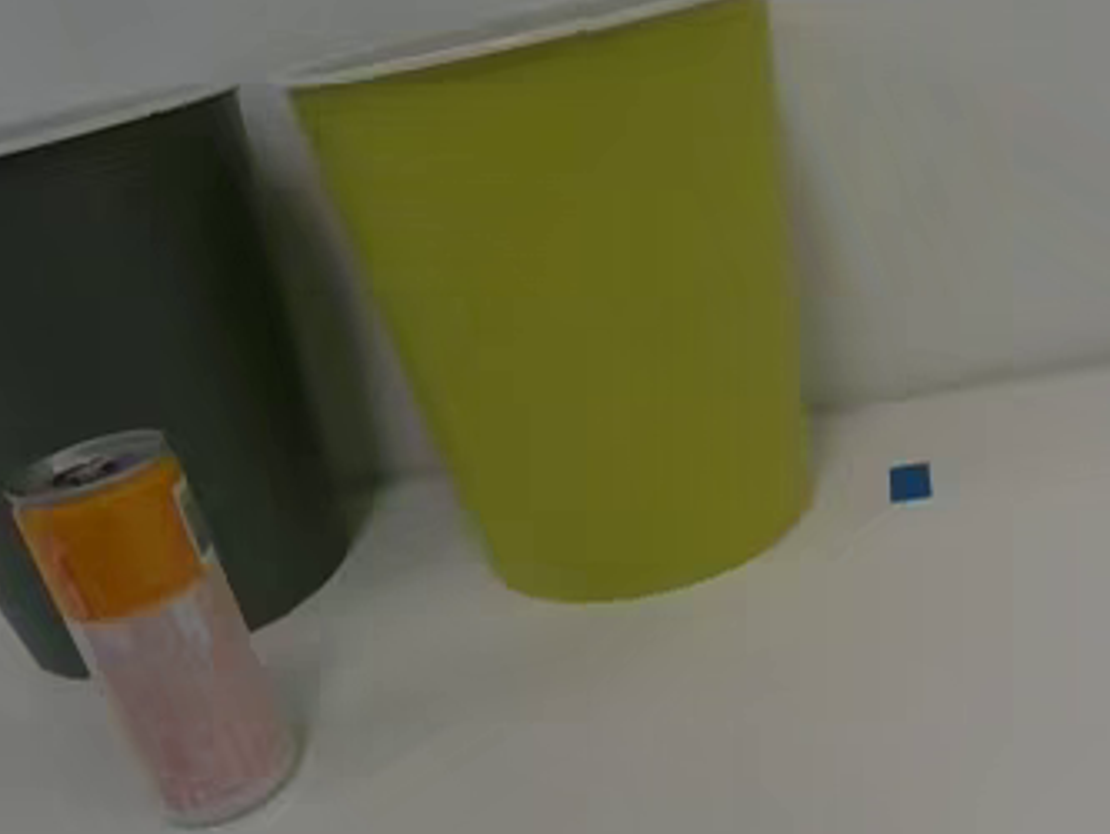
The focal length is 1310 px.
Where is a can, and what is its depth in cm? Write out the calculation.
Location: (121, 545)
Edge pixels: (74, 447), (253, 805)
Size in pixels = √((253 - 74)² + (805 - 447)²) = 400 px
Real size ≈ 13.8 cm
Distance from the camera = focal length × real size / size in pixels = 1310 × 13.8 / 400 = 45.2 cm
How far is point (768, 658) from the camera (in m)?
0.49
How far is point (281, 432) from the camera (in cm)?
60.2
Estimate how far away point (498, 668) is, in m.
0.53
